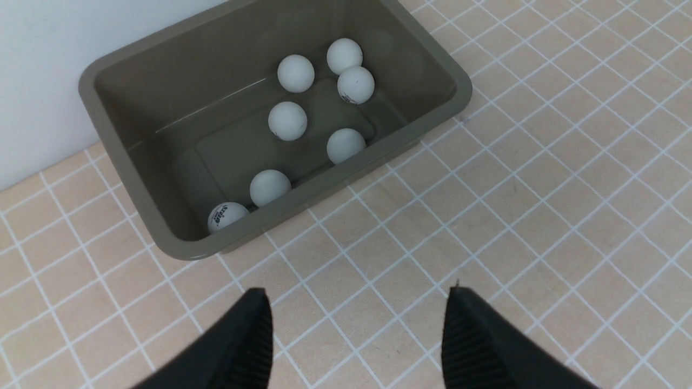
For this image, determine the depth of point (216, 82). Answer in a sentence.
The depth is 20.6 inches.
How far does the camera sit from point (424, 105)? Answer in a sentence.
Point (424, 105) sits about 19.5 inches away.
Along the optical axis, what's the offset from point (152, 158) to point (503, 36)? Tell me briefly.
Estimated 4.2 inches.
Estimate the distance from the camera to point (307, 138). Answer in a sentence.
The camera is 20.4 inches from point (307, 138).
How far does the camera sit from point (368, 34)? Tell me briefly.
Maybe 20.7 inches.
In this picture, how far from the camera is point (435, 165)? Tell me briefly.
About 20.0 inches from the camera.
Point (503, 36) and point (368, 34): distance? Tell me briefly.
roughly 6.9 inches
